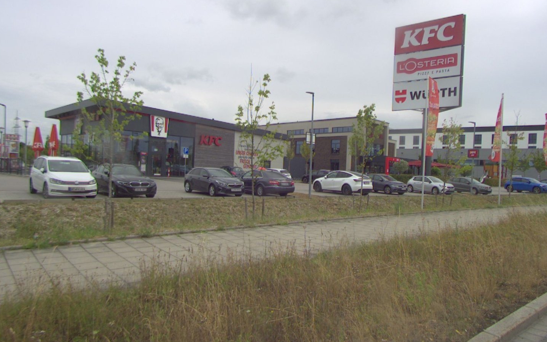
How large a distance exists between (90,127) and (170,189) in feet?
39.7

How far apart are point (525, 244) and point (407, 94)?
145 ft

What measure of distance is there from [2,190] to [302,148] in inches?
1301

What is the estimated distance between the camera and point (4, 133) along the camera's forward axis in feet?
125

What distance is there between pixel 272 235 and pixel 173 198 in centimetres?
986

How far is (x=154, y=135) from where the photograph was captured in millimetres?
36044

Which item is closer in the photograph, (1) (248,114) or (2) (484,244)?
(2) (484,244)

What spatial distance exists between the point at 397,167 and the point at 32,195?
45.6 m

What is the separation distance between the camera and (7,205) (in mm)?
12666

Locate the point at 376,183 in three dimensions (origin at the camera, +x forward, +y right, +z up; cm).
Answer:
(2942, 800, -92)

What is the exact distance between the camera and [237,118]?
13982 mm

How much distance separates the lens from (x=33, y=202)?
13.3 meters

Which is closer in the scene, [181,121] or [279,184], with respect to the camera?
[279,184]

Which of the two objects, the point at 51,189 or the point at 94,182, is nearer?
the point at 51,189

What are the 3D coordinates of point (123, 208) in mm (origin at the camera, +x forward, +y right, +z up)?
(14358, -5735, -1373)

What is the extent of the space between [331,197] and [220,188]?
699 centimetres

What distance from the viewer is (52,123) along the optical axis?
32114 millimetres

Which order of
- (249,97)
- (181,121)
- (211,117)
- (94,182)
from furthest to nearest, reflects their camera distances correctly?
(211,117)
(181,121)
(94,182)
(249,97)

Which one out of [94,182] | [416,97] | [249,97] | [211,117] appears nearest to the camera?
[249,97]

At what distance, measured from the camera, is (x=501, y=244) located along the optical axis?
7.68m

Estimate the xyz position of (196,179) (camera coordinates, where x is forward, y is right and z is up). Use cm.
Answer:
(2026, -414, -47)

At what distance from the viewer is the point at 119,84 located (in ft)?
36.1

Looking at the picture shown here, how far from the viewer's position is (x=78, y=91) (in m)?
10.4
